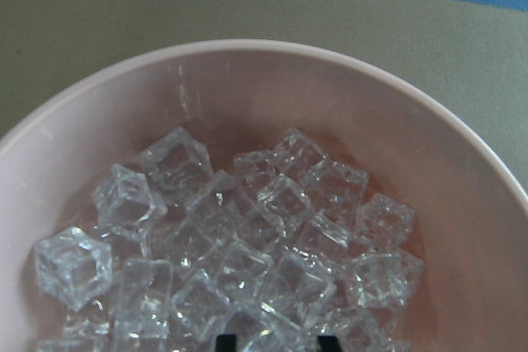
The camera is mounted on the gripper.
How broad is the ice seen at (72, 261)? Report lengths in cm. 3.1 centimeters.
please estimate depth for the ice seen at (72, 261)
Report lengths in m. 0.170 meters.
